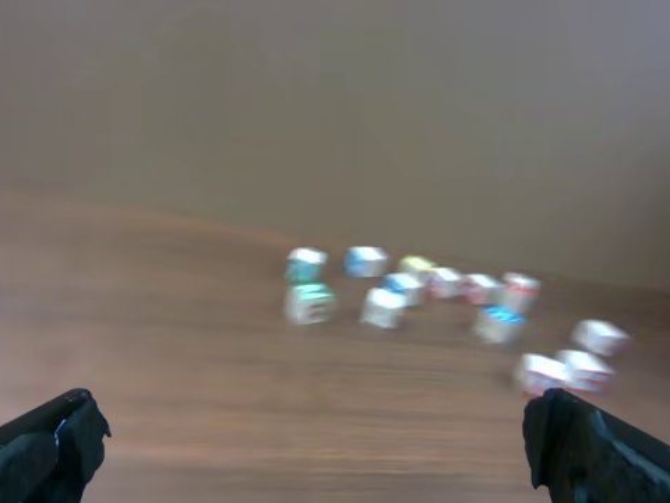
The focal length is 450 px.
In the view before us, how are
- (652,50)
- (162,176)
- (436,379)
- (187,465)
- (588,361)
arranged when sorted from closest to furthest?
(187,465)
(436,379)
(588,361)
(162,176)
(652,50)

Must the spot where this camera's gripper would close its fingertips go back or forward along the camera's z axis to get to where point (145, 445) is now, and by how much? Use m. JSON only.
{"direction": "forward", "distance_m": 0.196}

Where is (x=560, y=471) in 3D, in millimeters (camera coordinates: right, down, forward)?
(45, 44, 91)

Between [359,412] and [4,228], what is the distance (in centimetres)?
41.3

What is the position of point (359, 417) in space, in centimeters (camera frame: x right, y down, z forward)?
(1.9, 13.3, 36.6)

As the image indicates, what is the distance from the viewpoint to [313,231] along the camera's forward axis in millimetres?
648

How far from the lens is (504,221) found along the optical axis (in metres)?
0.70

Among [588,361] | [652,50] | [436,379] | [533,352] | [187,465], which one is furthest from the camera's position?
[652,50]

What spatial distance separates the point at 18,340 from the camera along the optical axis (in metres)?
0.34

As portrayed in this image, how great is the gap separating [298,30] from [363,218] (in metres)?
0.26

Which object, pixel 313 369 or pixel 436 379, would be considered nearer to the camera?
pixel 313 369

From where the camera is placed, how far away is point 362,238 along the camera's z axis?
26.31 inches

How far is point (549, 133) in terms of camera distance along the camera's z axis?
64.0cm

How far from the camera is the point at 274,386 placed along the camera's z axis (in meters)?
0.37

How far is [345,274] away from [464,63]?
0.998ft

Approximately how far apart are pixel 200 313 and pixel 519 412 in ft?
1.03

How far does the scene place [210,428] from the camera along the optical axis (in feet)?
1.04

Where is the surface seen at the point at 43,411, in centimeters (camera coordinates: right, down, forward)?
(-5.2, 2.9, 7.8)

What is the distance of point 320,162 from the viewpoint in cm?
60.1

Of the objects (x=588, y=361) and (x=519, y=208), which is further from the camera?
(x=519, y=208)

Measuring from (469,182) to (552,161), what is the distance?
0.12m

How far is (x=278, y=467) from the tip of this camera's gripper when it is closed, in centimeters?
23.9

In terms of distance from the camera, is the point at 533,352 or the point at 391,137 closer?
the point at 533,352

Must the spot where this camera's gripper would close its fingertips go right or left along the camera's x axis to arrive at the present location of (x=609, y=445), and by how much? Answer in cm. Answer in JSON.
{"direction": "right", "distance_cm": 4.9}

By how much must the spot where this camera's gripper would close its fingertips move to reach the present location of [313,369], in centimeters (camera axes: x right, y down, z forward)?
(-1.5, 7.1, 30.7)

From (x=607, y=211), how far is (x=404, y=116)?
38.2cm

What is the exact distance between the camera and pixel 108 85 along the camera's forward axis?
1.671 feet
